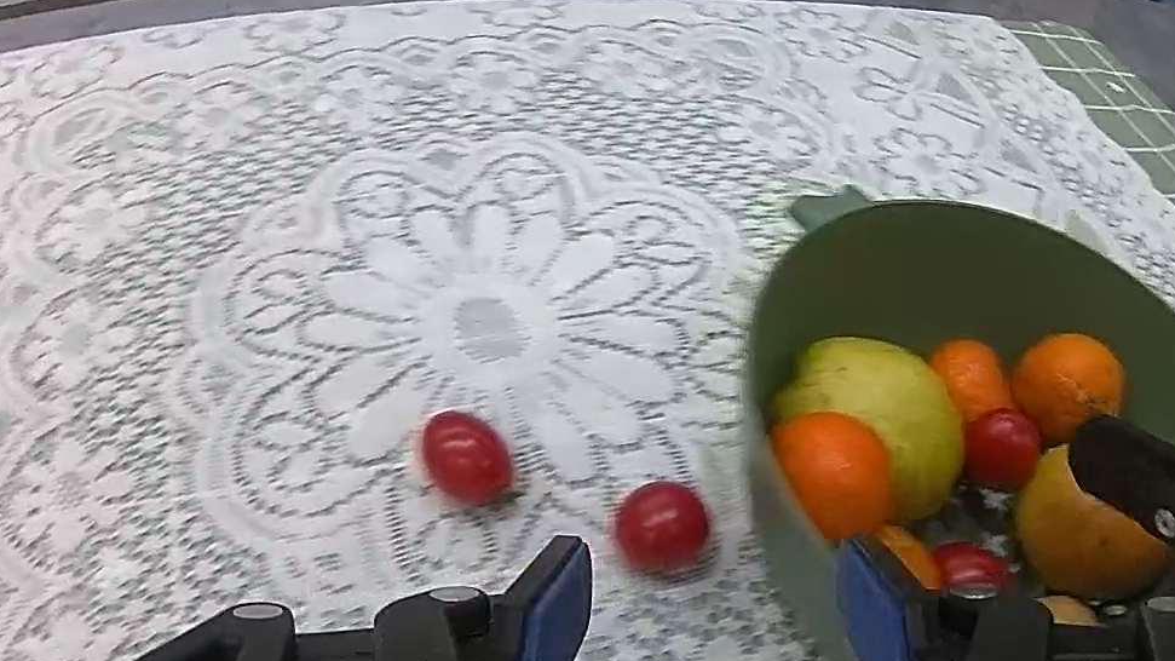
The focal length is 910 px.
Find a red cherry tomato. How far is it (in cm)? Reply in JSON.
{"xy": [468, 463], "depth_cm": 28.6}
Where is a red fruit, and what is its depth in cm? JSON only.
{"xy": [1000, 447], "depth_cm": 30.9}
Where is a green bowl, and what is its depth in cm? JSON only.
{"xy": [920, 277], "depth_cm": 34.1}
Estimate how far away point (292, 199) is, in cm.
38.1
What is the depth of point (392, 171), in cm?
40.5
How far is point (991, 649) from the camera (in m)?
0.087
